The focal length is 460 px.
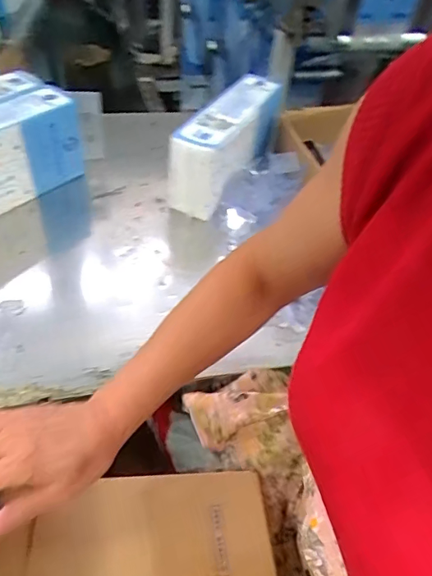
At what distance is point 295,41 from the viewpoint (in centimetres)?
134.3

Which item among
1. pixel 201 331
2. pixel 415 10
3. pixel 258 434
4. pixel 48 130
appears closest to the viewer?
pixel 201 331

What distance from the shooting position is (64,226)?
3.080 feet

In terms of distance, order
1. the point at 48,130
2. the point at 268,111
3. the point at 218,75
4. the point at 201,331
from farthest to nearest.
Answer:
the point at 218,75, the point at 268,111, the point at 48,130, the point at 201,331

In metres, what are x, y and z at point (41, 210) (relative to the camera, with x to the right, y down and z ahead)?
(-0.336, -0.149, 0.882)

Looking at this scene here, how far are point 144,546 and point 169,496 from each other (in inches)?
2.38

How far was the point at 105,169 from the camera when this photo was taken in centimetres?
95.7

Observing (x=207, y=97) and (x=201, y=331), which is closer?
(x=201, y=331)

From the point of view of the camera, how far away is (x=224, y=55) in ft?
7.311

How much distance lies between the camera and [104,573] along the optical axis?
0.480m

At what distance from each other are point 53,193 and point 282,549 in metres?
0.724

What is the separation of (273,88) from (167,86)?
1.512m

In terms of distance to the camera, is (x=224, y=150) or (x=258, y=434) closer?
(x=258, y=434)

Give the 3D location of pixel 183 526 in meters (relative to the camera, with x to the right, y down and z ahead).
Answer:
(-0.037, 0.273, 0.525)

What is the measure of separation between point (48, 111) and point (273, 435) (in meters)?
0.637

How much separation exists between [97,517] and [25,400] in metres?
0.179

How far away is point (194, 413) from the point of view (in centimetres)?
62.7

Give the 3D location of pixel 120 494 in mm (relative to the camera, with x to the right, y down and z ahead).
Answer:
(-112, 243, 539)

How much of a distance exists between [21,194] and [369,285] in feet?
2.419

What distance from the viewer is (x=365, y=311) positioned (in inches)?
9.48

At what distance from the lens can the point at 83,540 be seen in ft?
1.625

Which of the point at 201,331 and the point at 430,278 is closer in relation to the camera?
the point at 430,278

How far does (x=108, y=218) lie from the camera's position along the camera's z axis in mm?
848
